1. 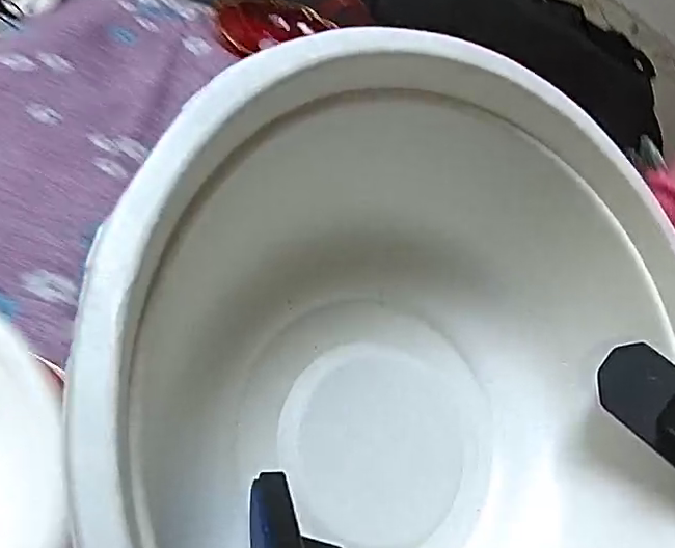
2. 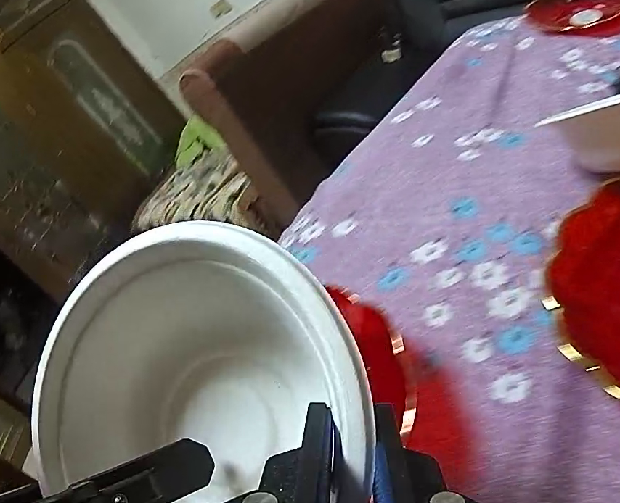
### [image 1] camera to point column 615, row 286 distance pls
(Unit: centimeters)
Depth: 15.3 centimeters.

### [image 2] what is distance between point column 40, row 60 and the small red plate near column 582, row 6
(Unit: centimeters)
Looks like 329.8 centimeters.

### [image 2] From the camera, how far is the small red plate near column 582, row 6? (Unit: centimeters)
47.2 centimeters from the camera.

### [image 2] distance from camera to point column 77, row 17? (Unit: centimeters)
Point column 77, row 17 sits about 270.5 centimeters away.

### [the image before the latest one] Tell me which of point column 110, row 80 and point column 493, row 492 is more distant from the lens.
Point column 110, row 80 is farther.

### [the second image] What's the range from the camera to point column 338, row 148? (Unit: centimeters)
The depth is 144.1 centimeters.

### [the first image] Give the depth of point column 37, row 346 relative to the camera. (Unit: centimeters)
Maybe 27.3 centimeters.

